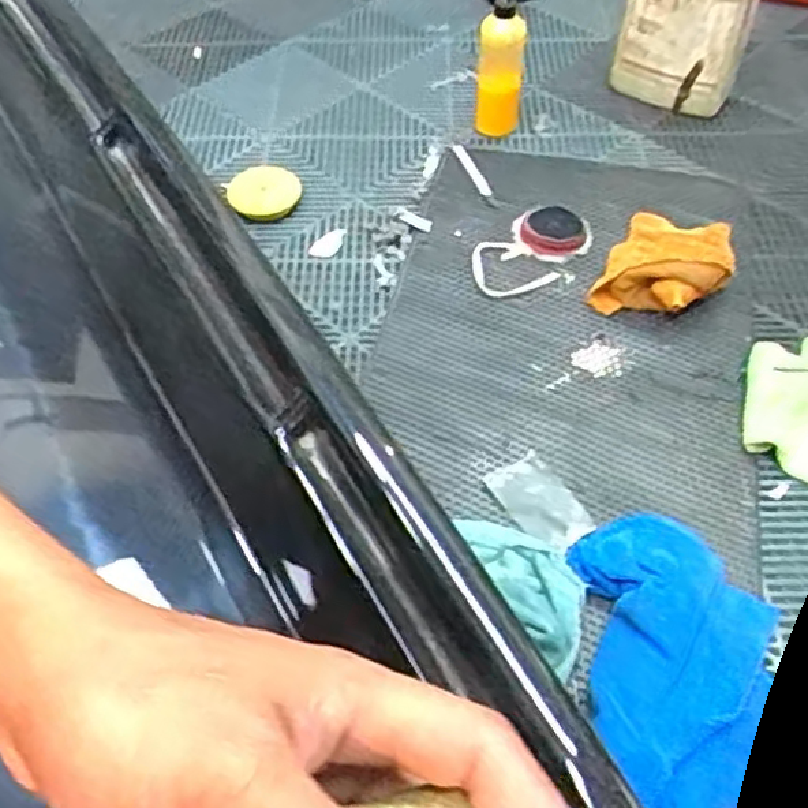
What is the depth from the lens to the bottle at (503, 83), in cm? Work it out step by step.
Edge pixels: (503, 18), (496, 138)
Physical size across the line of sight ≈ 19.6 cm
Size in pixels = √((503 − 496)² + (138 − 18)²) = 120 px
Focal length ≈ 860 px
Depth = focal length × physical size ÷ size in pixels = 860 × 19.6 ÷ 120 = 140.5 cm
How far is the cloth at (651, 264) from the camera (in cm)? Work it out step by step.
Edge pixels: (604, 265), (735, 265)
Physical size across the line of sight ≈ 16.3 cm
Size in pixels = 735 − 604 = 131 px
Depth = focal length × physical size ÷ size in pixels = 860 × 16.3 ÷ 131 = 107.0 cm
